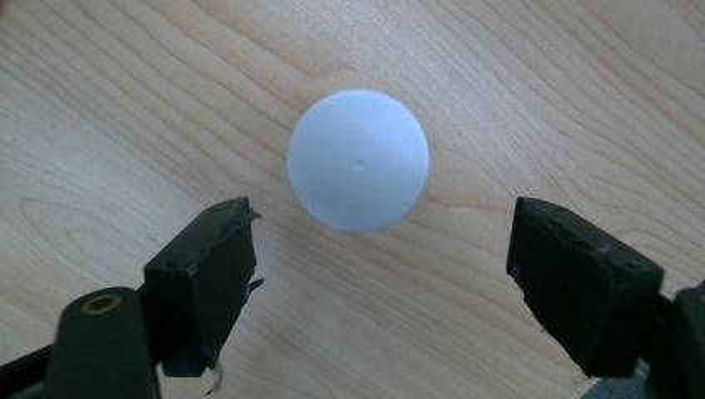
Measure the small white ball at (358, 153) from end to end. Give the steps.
True span ≈ 3.9 cm
Edges: (358, 90), (358, 230)
Span in pixels = 230 − 90 = 140 px
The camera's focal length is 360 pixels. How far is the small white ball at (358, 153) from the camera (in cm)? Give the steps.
Depth = focal length × true span ÷ span in pixels = 360 × 3.9 ÷ 140 = 10.0 cm
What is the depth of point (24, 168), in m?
0.147
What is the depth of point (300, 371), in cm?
17.6
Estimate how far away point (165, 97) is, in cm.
14.4
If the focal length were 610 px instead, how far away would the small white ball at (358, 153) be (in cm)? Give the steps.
Depth = focal length × true span ÷ span in pixels = 610 × 3.9 ÷ 140 = 17.0 cm
